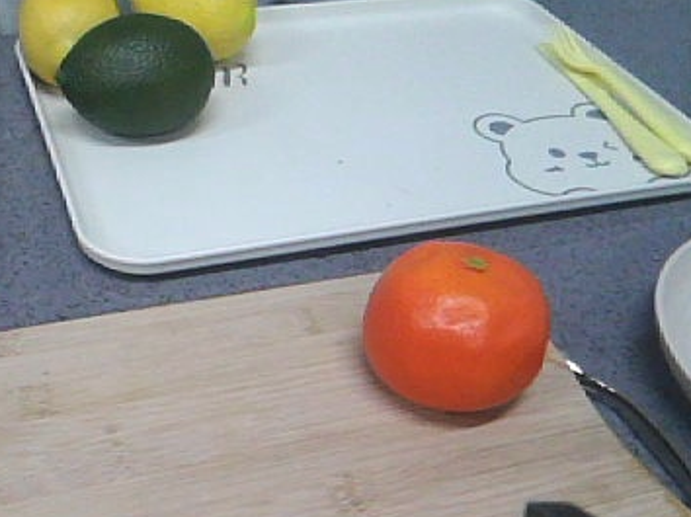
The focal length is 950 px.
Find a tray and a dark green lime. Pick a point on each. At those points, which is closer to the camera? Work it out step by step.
Tray: pixel (367, 119), depth ≈ 58.0 cm
Dark green lime: pixel (137, 75), depth ≈ 50.6 cm
Comparison: 50.6 < 58.0
Closer: dark green lime
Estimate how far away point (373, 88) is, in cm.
61.1
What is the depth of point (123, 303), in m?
0.443
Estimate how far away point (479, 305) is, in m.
0.349
